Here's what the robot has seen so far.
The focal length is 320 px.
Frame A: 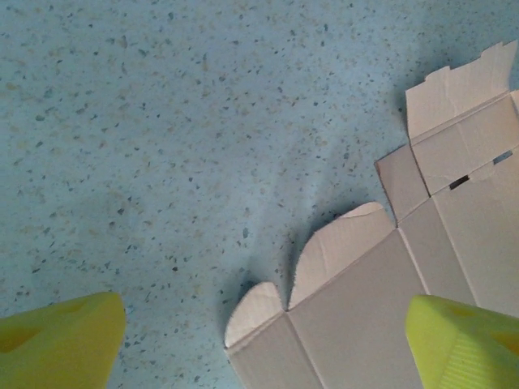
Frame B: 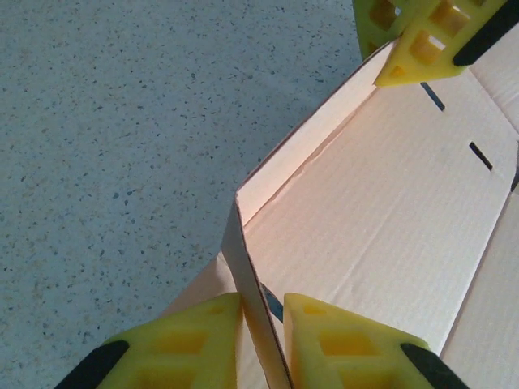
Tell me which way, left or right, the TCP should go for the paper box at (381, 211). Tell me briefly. The paper box at (381, 211)? right.
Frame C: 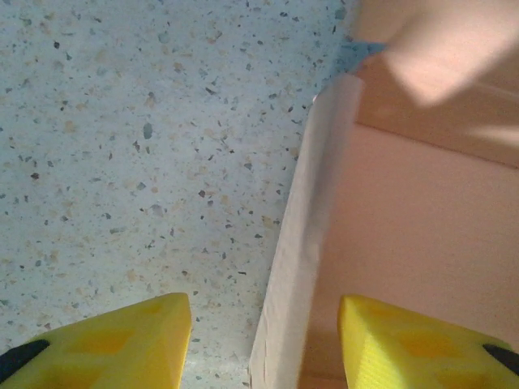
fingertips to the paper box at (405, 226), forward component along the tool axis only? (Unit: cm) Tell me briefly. 4.2 cm more.
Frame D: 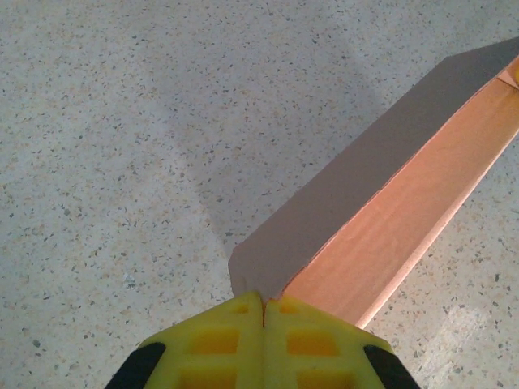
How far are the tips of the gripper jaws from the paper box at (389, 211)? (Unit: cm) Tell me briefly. My estimate: 7.3 cm.
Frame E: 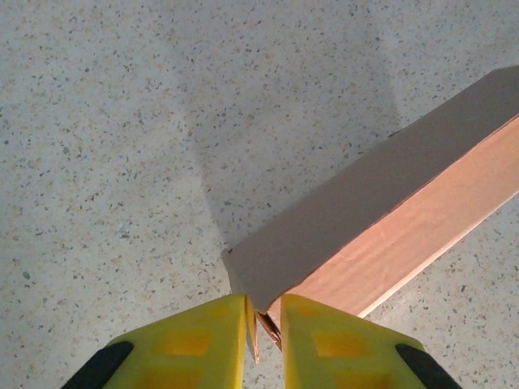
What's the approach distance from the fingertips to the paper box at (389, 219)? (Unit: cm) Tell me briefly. 3.4 cm along the approach axis.
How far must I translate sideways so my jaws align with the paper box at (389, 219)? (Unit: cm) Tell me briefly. About 4.7 cm right, I think.
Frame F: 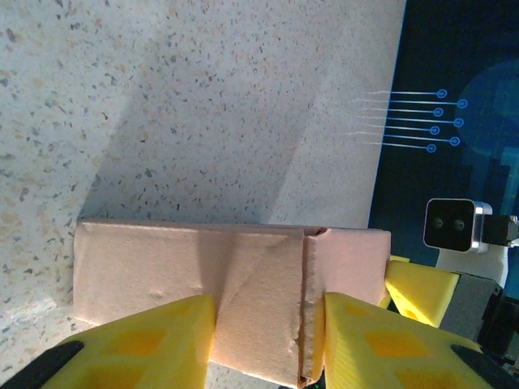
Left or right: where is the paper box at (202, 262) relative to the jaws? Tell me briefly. Left, I think.
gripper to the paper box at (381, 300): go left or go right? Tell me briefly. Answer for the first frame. Right, that's it.
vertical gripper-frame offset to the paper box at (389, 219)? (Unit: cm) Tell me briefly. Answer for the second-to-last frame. Just 1.1 cm up.
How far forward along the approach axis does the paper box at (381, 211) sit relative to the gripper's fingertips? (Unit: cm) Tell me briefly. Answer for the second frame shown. 9.1 cm ahead.
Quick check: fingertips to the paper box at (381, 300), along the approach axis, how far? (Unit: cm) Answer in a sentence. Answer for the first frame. The paper box at (381, 300) is 9.1 cm ahead.
